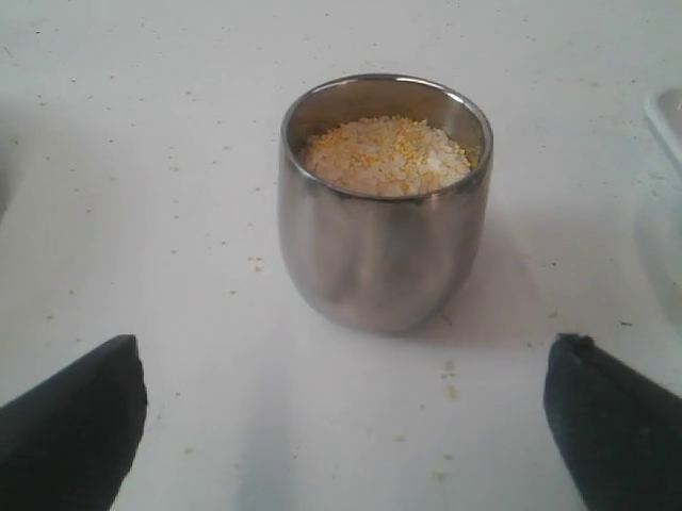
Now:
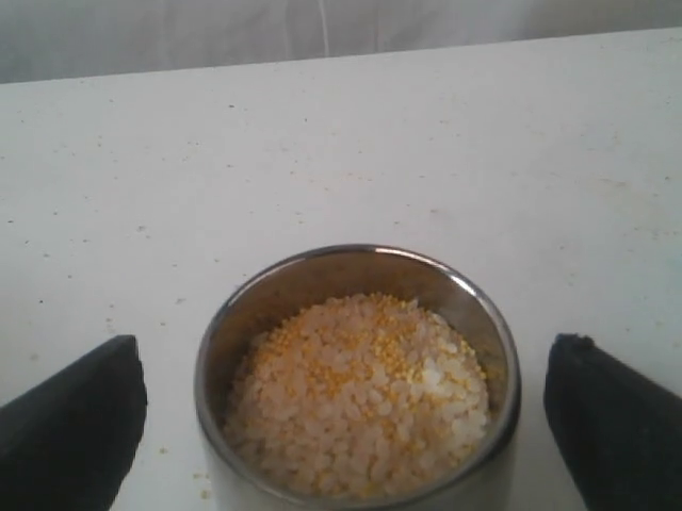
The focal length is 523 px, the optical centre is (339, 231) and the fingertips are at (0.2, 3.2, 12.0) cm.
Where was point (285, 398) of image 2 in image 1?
[334, 168]
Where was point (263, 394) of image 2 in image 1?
[319, 166]
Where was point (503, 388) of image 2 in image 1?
[482, 159]
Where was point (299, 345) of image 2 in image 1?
[342, 142]
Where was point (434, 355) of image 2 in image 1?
[436, 150]
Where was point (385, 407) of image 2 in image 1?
[401, 175]
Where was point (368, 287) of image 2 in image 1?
[390, 113]
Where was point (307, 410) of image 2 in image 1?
[350, 175]
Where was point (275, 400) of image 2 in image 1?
[327, 169]
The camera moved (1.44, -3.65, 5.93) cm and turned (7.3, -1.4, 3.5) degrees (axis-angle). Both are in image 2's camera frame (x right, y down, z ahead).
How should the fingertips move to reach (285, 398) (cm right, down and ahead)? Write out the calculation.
In image 1: (334, 168)
Lens distortion: small
Corrected for the turn = (334, 168) rotated by (-7.3, 1.4, -3.5) degrees = (345, 235)
Parallax in y = 235 - 398 = -163 px
Pixels from centre = 235 - 231 = 4 px
Depth = (focal length × move down - pixels from centre × move ahead) / parallax = (523 × (-3.65) - 4 × 5.93) / (-163) = (-1908.95 - 23.72) / (-163) = -1932.67 / (-163) = 11.9 cm
Right of the camera = (x - centre x) × depth / focal length = (285 - 339) × 11.9 / 523 = -1.2 cm
Down from the camera = (y - centre y) × depth / focal length = (398 - 231) × 11.9 / 523 = 3.8 cm
From the fingertips = (right, down, depth) - fingertips = (-1.2, 3.8, 11.9) - (0.2, 3.2, 12.0) = (-1.4, 0.6, -0.1) cm
Would closing now pinch that exact spot? yes
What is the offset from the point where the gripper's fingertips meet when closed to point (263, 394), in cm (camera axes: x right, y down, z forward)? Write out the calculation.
In image 1: (319, 166)
Lens distortion: small
Corrected for the turn = (319, 166) rotated by (-7.3, 1.4, -3.5) degrees = (330, 234)
Parallax in y = 234 - 394 = -160 px
Pixels from centre = 234 - 231 = 3 px
Depth = (focal length × move down - pixels from centre × move ahead) / parallax = (523 × (-3.65) - 3 × 5.93) / (-160) = (-1908.95 - 17.79) / (-160) = -1926.74 / (-160) = 12.0 cm
Right of the camera = (x - centre x) × depth / focal length = (263 - 339) × 12.0 / 523 = -1.7 cm
Down from the camera = (y - centre y) × depth / focal length = (394 - 231) × 12.0 / 523 = 3.7 cm
From the fingertips = (right, down, depth) - fingertips = (-1.7, 3.7, 12.0) - (0.2, 3.2, 12.0) = (-1.9, 0.5, 0.0) cm
Would closing now pinch that exact spot? yes
